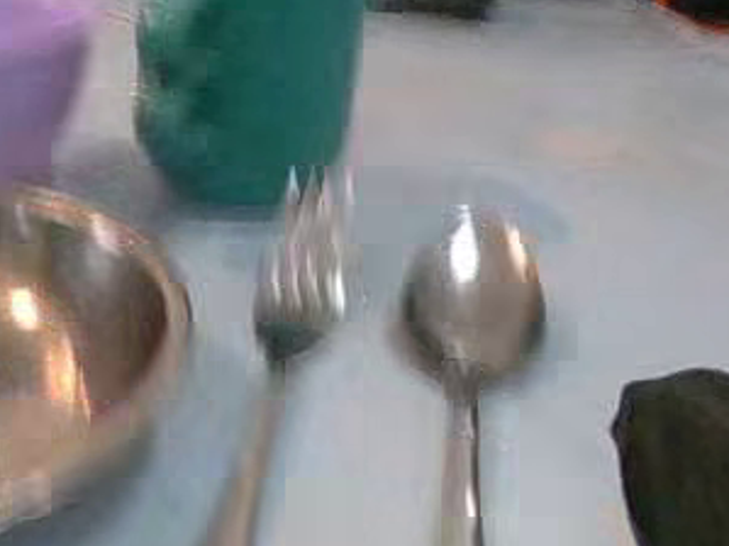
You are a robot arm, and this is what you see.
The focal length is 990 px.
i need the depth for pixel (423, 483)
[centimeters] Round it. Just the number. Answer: 23
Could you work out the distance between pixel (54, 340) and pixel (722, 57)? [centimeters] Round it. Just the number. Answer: 50
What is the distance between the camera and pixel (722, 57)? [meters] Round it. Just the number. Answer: 0.63
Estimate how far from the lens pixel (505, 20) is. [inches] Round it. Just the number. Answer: 27
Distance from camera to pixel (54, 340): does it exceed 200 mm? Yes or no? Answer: yes
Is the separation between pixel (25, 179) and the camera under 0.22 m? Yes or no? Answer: no
